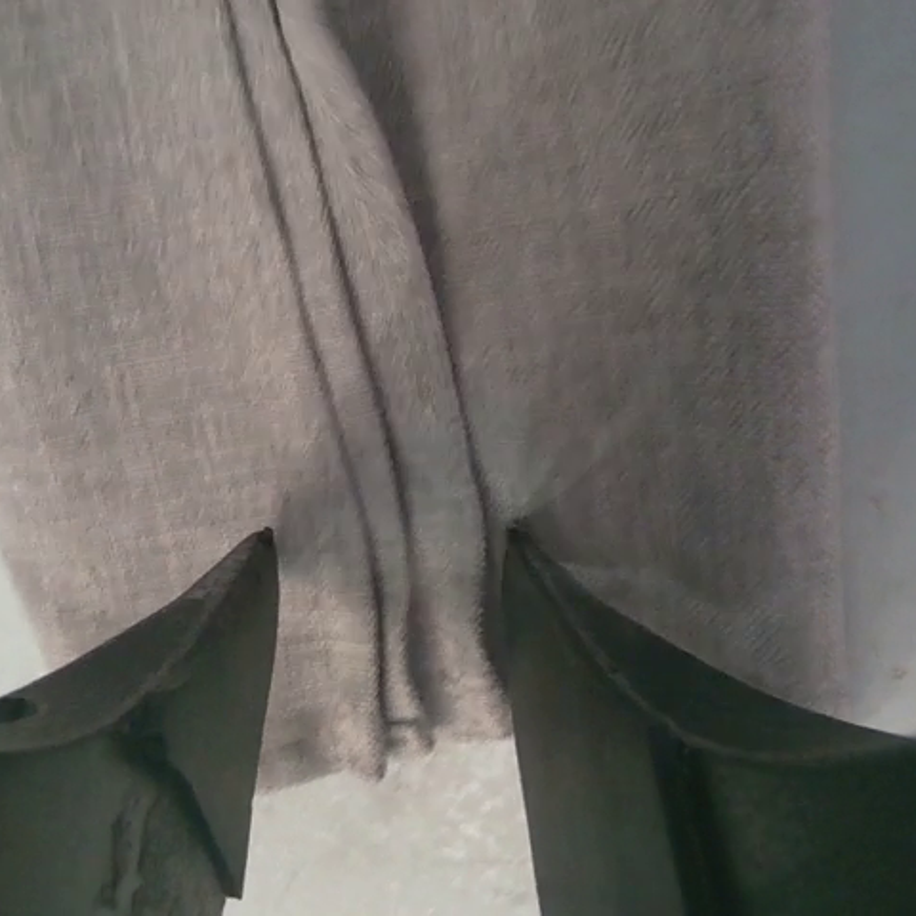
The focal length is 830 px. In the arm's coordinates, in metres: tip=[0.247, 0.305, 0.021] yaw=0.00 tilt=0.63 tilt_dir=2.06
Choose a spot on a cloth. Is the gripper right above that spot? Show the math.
Cloth: at (365, 258)
Where the gripper would land: (389, 551)
Error right in the image ≈ -0.002 m
Error up in the image ≈ 0.052 m
Image right, in the arm's axes = (cos(yaw), sin(yaw)) = (cos(0.00), sin(0.00)) = (1.000, 0.000)
Image up, in the arm's axes = (-sin(yaw), cos(yaw)) = (0.000, 1.000)
Move = error right * image right + error up * image up = -0.002 * (1.000, 0.000) + 0.052 * (0.000, 1.000) = (-0.002, 0.052) m
Target = tip + move = (0.247, 0.305) + (-0.002, 0.052) = (0.245, 0.357) m
Distance to move = sqrt((-0.002)^2 + 0.052^2) = 0.052 m
Lined up (within 0.02 m)? 0.052 >= 0.02, so no
